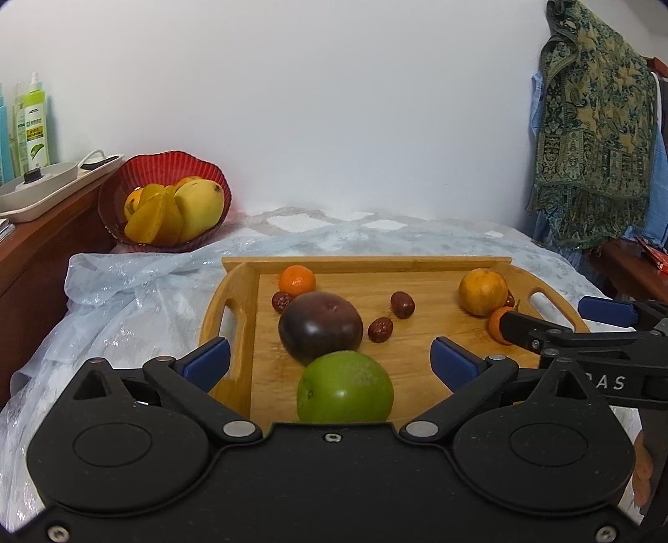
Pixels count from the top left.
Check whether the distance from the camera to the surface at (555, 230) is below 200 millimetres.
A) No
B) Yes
A) No
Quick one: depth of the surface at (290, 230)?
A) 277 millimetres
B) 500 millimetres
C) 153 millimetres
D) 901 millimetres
B) 500 millimetres
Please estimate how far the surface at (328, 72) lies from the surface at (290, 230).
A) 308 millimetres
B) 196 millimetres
A) 308 millimetres
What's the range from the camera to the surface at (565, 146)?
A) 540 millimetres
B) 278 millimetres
A) 540 millimetres
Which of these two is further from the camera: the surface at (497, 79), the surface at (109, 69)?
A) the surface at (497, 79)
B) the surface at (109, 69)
A) the surface at (497, 79)
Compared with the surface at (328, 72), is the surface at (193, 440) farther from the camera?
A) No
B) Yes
A) No
